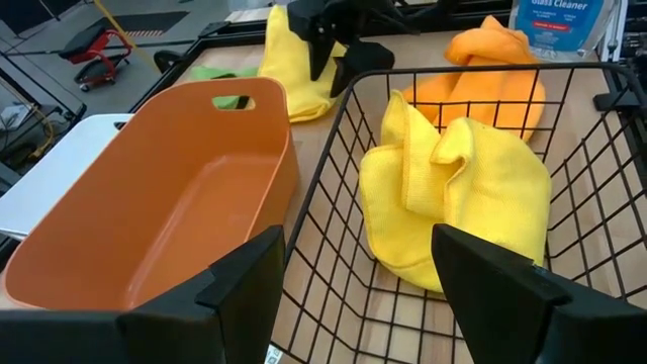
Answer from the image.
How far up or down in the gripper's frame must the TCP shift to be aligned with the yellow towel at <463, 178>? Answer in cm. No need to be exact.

Move 3 cm down.

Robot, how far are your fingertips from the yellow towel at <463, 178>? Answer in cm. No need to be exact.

18 cm from the fingertips.

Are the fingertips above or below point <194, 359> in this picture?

In the picture, the fingertips are above point <194, 359>.

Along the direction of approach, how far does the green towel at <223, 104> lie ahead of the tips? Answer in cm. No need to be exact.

Roughly 34 cm.

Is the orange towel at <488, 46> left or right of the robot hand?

Right, I think.

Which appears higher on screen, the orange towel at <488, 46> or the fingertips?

The orange towel at <488, 46> is higher in the image.

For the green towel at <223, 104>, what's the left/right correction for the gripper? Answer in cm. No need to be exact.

Roughly 15 cm left.

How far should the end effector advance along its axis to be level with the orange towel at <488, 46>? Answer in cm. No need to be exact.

34 cm.

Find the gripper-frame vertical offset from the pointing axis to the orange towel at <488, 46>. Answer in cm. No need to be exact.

Around 8 cm up, I think.

